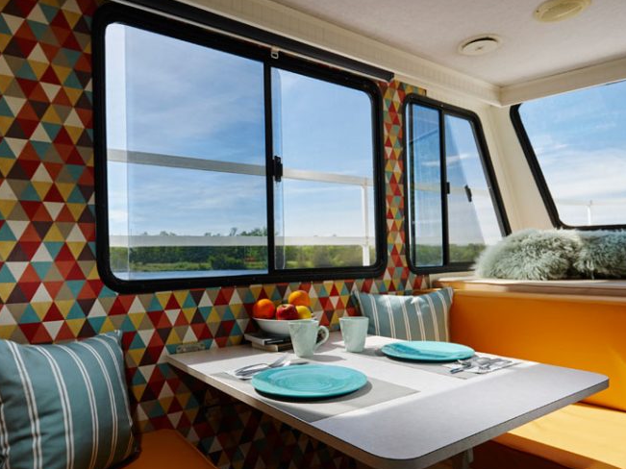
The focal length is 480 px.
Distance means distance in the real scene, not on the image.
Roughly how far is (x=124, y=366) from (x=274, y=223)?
3.17 ft

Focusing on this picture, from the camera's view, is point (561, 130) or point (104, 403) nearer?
point (104, 403)

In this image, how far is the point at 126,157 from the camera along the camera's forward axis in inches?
76.6

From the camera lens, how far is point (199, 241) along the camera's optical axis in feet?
7.05

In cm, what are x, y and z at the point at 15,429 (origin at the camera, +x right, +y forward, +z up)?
(-80, 124, -53)

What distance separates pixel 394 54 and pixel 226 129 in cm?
115

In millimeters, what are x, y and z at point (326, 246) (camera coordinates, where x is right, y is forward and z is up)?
(74, 2709, -71)

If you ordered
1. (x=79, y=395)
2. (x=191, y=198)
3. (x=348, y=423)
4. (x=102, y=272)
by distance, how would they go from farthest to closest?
(x=191, y=198)
(x=102, y=272)
(x=79, y=395)
(x=348, y=423)

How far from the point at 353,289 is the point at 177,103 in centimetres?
132

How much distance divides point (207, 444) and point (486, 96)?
284 cm

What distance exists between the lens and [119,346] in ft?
5.53

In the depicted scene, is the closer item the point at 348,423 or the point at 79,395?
the point at 348,423

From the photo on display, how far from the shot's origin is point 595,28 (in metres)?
2.60

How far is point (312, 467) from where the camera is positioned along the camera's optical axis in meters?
2.34

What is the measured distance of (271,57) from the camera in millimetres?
2407

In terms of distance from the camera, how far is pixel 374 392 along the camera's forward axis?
1.30m

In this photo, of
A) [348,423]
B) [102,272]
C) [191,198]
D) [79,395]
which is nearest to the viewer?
[348,423]

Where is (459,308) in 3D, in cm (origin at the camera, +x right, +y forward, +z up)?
(81, 267, -41)

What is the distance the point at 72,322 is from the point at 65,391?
41 centimetres

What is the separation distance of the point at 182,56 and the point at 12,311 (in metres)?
1.28

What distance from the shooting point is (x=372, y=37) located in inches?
104

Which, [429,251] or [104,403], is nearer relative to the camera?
[104,403]

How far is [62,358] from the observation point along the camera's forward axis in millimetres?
1416
